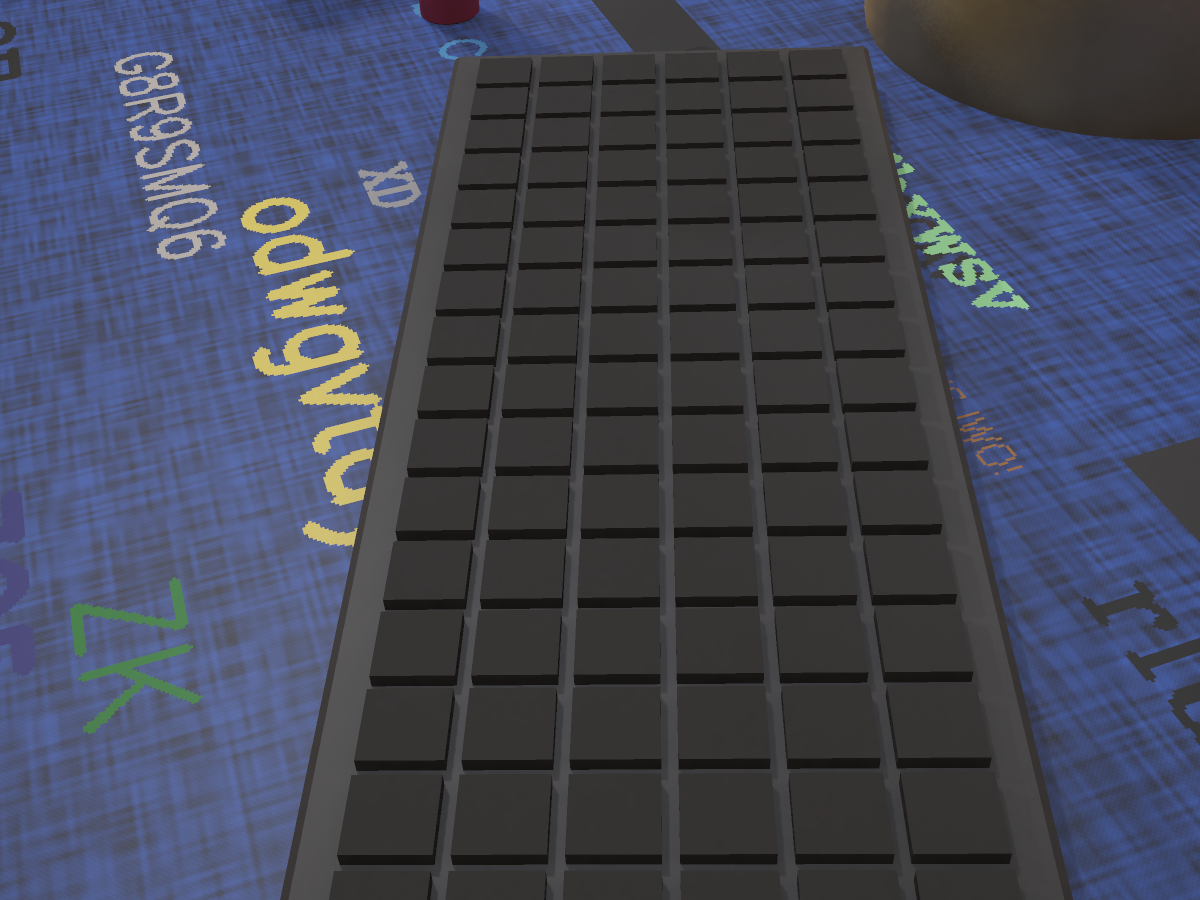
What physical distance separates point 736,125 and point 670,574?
0.567 ft

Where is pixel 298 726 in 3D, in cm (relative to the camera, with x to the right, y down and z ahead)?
(-5.9, 5.4, 28.5)

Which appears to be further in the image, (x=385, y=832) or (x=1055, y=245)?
(x=1055, y=245)

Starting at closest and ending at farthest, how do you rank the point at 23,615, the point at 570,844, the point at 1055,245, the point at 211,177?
the point at 570,844 → the point at 23,615 → the point at 1055,245 → the point at 211,177

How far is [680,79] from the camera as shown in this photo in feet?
1.439

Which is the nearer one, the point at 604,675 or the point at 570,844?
the point at 570,844

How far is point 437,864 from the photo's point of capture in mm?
245

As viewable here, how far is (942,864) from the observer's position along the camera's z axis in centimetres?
24.1

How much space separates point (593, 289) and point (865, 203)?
79mm

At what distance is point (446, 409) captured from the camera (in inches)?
12.91

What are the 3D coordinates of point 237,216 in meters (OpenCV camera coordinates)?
(-0.105, -0.067, 0.423)

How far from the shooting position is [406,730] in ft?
0.859

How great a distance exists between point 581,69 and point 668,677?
235mm

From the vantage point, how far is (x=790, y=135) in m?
0.411

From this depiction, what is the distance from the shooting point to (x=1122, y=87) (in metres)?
0.424

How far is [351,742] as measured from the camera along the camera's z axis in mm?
264

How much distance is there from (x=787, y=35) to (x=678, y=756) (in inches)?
12.21
